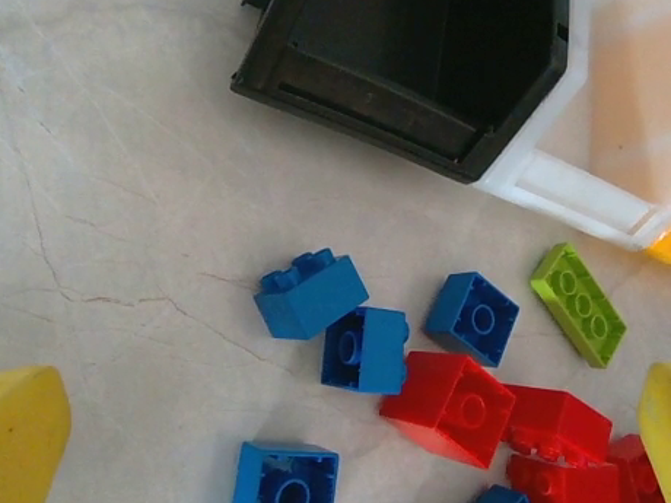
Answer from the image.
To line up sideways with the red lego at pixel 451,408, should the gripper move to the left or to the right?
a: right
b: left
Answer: a
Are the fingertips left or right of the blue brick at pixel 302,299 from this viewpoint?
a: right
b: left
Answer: a
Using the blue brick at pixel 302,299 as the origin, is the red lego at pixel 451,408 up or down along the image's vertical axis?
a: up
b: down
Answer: b
